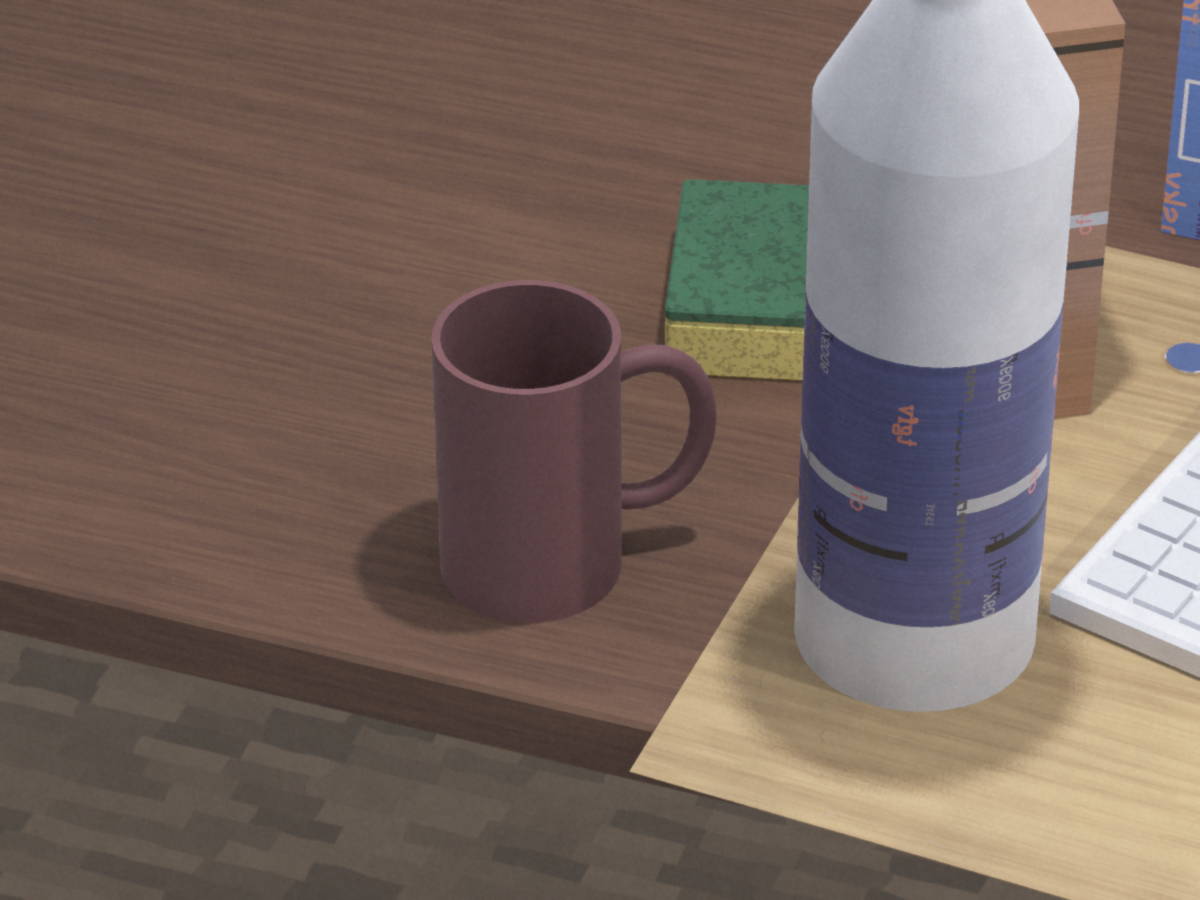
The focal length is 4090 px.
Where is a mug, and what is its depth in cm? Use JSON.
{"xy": [543, 446], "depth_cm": 145.0}
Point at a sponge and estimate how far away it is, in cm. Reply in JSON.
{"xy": [740, 278], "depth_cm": 161.1}
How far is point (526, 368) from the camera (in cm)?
150.9
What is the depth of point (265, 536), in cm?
154.0
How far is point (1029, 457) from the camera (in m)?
1.408
